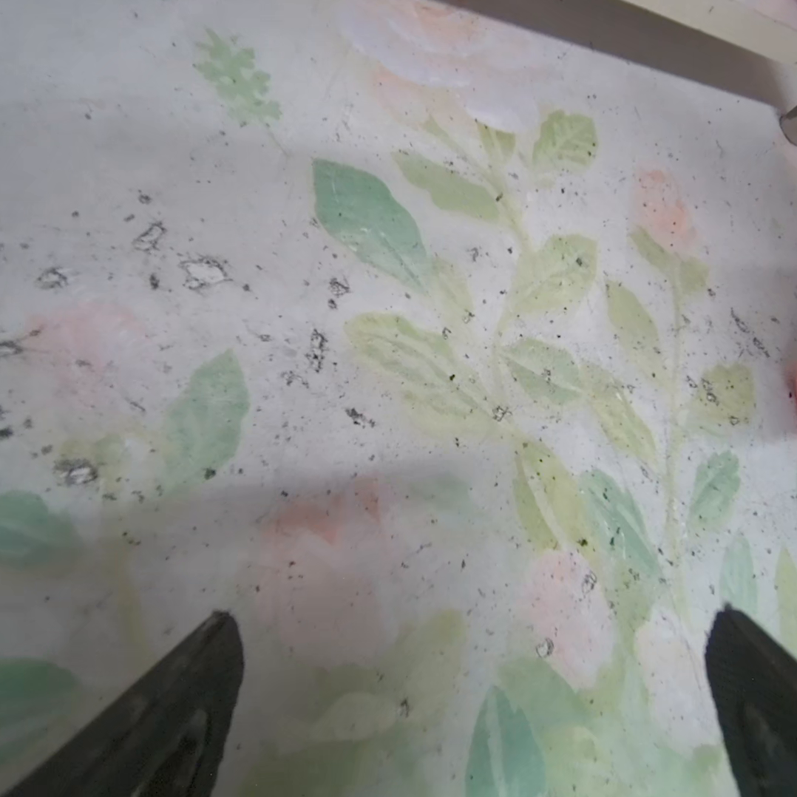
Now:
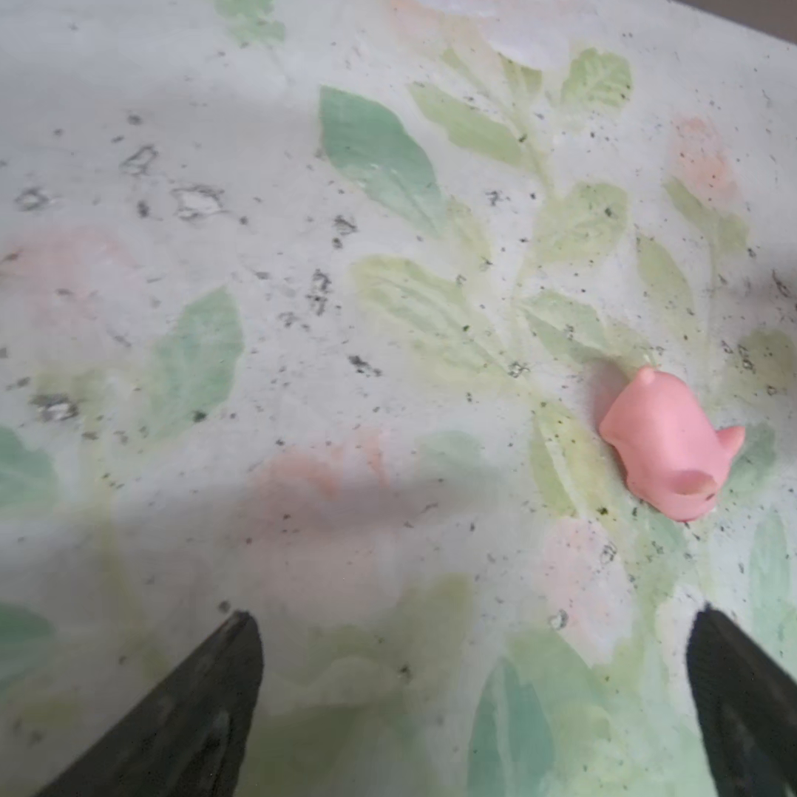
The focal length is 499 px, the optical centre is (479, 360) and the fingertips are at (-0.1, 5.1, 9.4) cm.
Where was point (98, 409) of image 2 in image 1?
[116, 472]
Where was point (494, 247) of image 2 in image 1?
[475, 300]
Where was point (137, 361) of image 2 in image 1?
[151, 425]
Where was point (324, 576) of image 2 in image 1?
[328, 618]
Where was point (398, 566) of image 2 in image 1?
[396, 605]
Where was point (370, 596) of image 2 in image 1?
[371, 634]
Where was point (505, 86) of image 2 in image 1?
[481, 149]
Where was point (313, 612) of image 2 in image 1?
[318, 653]
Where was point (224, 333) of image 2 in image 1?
[231, 394]
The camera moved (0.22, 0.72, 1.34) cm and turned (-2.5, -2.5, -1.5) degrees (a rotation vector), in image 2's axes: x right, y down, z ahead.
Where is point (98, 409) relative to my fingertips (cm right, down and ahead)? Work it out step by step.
Same point in image 1: (116, 472)
Lens distortion: small
Without the rotation = (116, 472) rotated by (2.5, 2.5, 1.5) degrees = (149, 437)
Disparity in x = 149 - 98 = 51 px
Pixels from centre = 149 - 479 = -330 px
Depth = (focal length * move right - pixels from centre * move ahead) / disparity = (499 * 0.22 - (-330) * 1.34) / 51 = (109.78 - (-442.2)) / 51 = 551.98 / 51 = 10.8 cm
Right of the camera = (x - centre x) * depth / focal length = (98 - 479) * 10.8 / 499 = -8.2 cm
Down from the camera = (y - centre y) * depth / focal length = (409 - 360) * 10.8 / 499 = 1.1 cm
From the fingertips = (right, down, depth) - fingertips = (-8.2, 1.1, 10.8) - (-0.1, 5.1, 9.4) = (-8.1, -4.0, 1.4) cm
Would closing now pinch that exact spot? no
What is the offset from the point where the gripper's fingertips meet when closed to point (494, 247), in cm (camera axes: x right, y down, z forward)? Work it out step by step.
Same point in image 1: (475, 300)
Lens distortion: small, but non-square pixels can throw off triangulation
Depth ~ 16.9 cm
Right of the camera ~ 0.5 cm
Down from the camera ~ -3.6 cm
From the fingertips = (right, down, depth) - fingertips = (0.5, -3.6, 16.9) - (-0.1, 5.1, 9.4) = (0.6, -8.7, 7.5) cm
Would closing now pinch that exact spot? no
